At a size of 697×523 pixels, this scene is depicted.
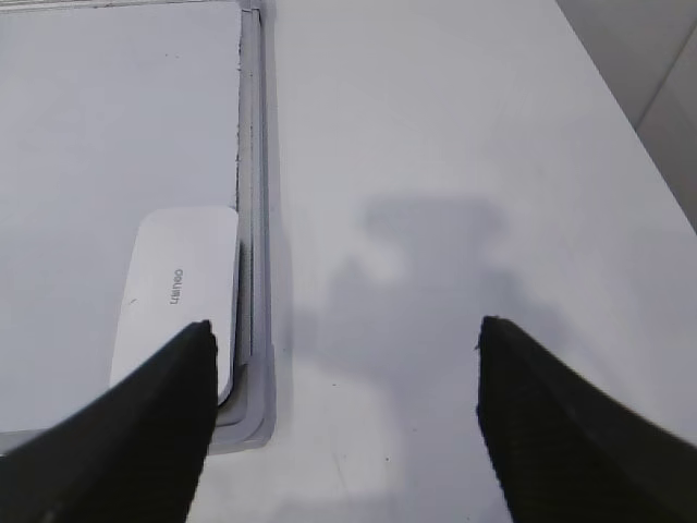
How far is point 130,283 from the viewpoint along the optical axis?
30.8 centimetres

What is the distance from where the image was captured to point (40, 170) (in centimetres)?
40.2

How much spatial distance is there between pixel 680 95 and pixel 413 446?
26.05 inches

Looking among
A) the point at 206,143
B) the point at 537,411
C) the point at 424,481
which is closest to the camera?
the point at 537,411

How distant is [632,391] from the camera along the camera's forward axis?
1.032ft

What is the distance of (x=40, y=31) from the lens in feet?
1.667

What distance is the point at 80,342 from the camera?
0.322 meters

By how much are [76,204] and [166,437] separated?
0.342m

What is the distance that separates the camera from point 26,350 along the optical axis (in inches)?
12.54

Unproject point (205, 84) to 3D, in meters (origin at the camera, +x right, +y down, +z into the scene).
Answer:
(-0.125, -0.135, 0.462)

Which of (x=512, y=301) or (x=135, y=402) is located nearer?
(x=135, y=402)

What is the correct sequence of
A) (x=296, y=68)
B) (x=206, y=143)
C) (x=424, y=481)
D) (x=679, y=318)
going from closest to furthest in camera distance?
(x=424, y=481) → (x=679, y=318) → (x=206, y=143) → (x=296, y=68)

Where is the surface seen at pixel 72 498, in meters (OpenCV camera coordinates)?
(-0.033, 0.030, 0.064)

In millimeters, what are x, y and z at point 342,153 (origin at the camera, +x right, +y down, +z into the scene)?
(-7, -70, 424)

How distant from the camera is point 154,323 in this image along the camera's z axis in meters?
0.291

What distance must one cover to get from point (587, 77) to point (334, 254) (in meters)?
0.294

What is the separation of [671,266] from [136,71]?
0.452 meters

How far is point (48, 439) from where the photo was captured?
0.075 meters

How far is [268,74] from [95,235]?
210 millimetres

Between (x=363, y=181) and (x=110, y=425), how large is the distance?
339 mm

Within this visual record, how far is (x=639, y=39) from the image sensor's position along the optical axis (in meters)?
0.720

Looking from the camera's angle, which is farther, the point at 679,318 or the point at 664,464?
the point at 679,318
